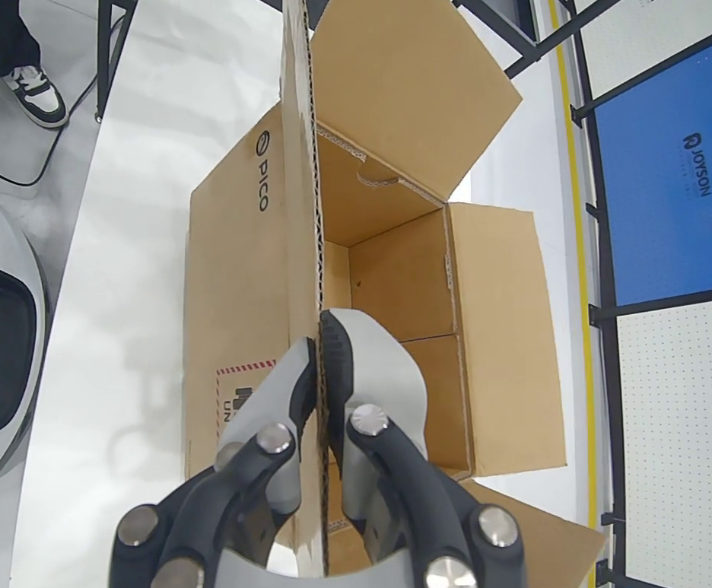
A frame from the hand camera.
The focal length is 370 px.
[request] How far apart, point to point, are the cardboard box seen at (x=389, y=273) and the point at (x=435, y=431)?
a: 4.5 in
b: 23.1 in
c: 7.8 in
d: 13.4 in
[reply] c
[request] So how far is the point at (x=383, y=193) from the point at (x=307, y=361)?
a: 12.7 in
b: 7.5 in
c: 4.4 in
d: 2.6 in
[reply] a
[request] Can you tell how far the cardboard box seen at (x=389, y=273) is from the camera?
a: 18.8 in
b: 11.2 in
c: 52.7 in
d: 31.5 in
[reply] a
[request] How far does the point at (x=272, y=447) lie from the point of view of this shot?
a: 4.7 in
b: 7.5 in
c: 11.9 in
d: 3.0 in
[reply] d
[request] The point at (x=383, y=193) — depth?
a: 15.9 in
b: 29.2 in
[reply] a
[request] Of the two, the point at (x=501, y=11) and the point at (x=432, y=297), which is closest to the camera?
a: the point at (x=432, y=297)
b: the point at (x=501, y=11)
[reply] a
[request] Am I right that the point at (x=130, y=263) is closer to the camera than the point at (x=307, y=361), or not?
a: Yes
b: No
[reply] b
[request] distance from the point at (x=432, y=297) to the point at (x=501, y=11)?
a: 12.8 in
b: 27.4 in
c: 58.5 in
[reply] b
